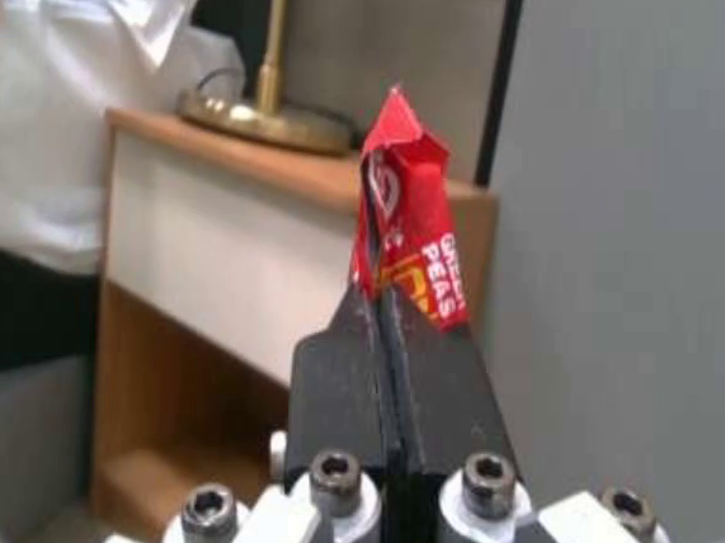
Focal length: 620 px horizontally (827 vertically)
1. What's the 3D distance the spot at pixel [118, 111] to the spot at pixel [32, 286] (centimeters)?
Somewhere around 18.9 cm.
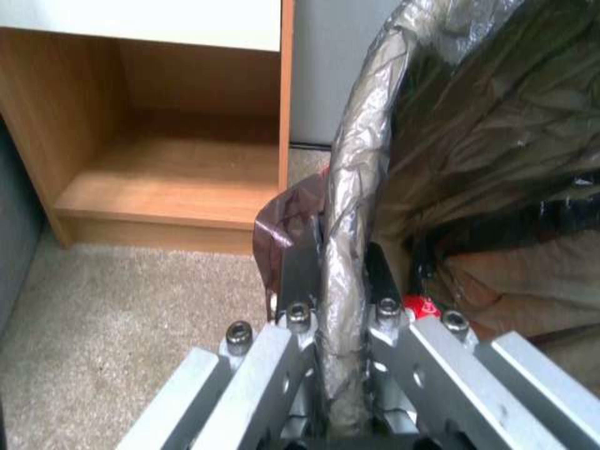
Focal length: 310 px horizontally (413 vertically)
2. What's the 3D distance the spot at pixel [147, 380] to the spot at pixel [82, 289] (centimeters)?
Somewhere around 17.5 cm.
